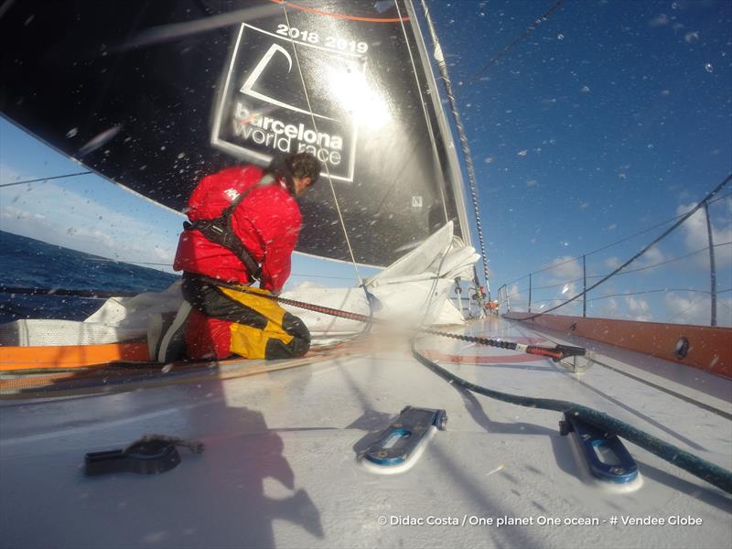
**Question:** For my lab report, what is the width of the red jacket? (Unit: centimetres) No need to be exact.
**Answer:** 68 cm

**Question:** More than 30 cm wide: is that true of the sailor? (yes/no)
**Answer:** yes

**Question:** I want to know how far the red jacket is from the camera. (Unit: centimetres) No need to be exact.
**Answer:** 227 cm

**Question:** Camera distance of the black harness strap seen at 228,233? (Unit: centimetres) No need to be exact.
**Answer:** 223 cm

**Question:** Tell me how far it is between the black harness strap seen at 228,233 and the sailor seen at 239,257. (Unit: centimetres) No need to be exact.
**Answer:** 14 cm

